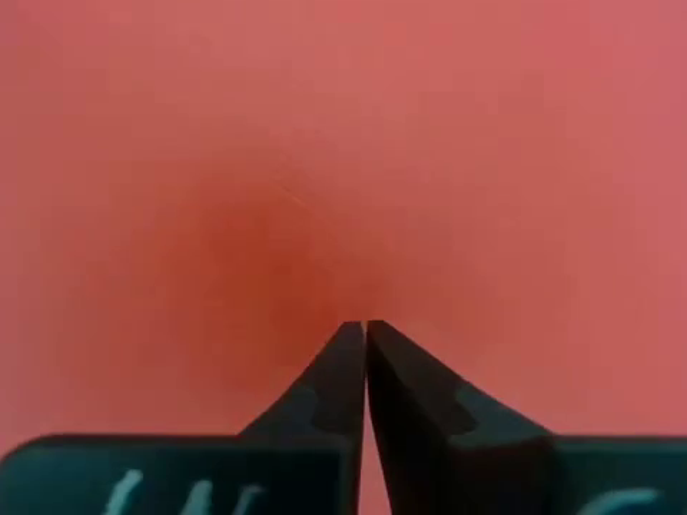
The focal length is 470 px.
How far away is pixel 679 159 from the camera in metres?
0.123

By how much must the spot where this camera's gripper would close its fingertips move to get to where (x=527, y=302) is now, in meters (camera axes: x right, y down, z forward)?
(0.042, -0.008, 0.009)

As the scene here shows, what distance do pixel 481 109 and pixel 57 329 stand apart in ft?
0.360

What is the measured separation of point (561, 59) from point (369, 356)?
0.280ft

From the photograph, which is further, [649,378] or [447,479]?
[649,378]

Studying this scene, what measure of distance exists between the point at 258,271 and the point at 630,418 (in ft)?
0.356

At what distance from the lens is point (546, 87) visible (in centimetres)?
11.4

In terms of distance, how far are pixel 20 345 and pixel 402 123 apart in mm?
99

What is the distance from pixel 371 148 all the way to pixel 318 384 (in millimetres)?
57

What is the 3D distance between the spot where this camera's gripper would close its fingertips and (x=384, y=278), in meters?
0.015

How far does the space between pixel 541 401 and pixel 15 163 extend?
13.8cm

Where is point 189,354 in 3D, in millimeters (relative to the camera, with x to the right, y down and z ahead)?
(-36, 22, 105)

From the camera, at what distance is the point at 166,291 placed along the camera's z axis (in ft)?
0.334

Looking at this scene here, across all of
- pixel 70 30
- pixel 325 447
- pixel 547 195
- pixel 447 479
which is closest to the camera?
pixel 325 447

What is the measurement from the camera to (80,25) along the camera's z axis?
0.303ft

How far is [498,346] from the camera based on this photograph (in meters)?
0.119

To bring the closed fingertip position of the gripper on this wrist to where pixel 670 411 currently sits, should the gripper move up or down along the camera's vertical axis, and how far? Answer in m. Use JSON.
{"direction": "down", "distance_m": 0.023}

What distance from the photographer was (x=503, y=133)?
0.112 m

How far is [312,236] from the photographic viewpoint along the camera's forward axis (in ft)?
0.347

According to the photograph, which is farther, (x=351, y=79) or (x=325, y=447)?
(x=351, y=79)

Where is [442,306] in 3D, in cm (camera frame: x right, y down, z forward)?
(2.4, 1.2, 11.4)

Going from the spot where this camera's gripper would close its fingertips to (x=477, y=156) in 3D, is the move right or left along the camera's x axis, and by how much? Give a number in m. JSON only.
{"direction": "right", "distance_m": 0.027}

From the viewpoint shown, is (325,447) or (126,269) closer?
(325,447)

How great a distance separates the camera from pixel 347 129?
104 millimetres

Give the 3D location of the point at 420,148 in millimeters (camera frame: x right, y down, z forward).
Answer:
(18, -25, 108)

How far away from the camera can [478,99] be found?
0.111 m

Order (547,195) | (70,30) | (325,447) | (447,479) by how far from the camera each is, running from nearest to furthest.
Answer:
(325,447), (447,479), (70,30), (547,195)
